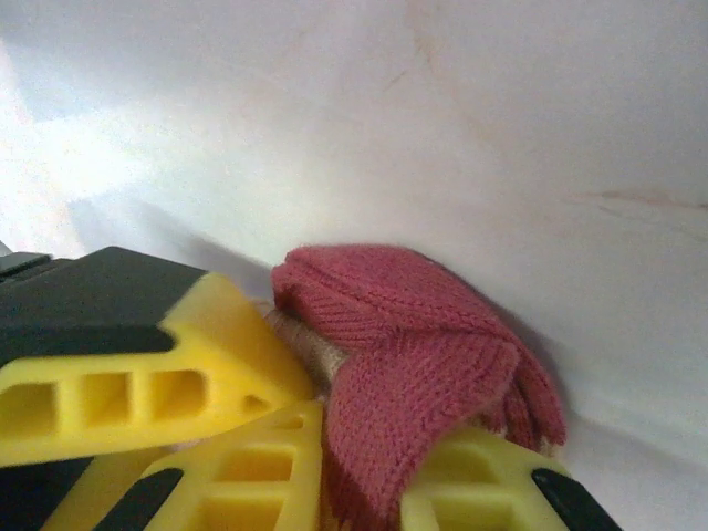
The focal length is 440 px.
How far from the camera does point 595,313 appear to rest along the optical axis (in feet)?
0.246

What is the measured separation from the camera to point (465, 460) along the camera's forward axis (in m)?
0.072

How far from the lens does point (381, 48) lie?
0.078 m

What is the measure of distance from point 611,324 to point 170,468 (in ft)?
0.245

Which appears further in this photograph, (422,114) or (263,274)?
(263,274)

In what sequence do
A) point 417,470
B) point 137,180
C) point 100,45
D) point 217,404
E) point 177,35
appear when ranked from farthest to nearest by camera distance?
point 137,180 > point 100,45 > point 177,35 > point 217,404 > point 417,470

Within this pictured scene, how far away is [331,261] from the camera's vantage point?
94 mm

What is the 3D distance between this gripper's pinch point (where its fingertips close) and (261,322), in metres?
0.033

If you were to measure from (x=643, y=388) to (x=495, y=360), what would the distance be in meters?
0.029

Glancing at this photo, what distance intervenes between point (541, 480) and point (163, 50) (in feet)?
0.433

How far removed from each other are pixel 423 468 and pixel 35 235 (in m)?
0.361

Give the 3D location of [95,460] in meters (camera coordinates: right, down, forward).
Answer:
(-0.069, 0.053, 0.116)

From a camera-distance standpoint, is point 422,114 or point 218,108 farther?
point 218,108

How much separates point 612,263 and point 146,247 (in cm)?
18.1

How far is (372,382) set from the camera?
2.88 inches

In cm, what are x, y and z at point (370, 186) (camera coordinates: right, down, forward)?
(0.4, -1.7, 9.4)

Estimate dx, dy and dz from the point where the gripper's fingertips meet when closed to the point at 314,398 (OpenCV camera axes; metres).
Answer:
(-0.010, -0.004, 0.004)

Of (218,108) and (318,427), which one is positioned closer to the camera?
(318,427)

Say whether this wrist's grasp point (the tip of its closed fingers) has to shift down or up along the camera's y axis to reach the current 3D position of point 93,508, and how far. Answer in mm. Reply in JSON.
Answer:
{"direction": "down", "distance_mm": 24}

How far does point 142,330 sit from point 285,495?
0.124 feet

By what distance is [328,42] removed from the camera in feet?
0.275

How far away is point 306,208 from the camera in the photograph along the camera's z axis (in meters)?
0.110

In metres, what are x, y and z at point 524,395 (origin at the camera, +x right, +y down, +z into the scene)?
(0.033, 0.025, 0.083)

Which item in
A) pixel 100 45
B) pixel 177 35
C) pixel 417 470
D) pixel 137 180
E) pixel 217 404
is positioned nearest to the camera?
pixel 417 470

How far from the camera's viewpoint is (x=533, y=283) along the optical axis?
0.263ft

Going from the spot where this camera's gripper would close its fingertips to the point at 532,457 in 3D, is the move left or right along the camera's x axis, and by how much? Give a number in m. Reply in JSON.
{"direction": "right", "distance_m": 0.027}

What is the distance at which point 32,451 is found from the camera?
7.4cm
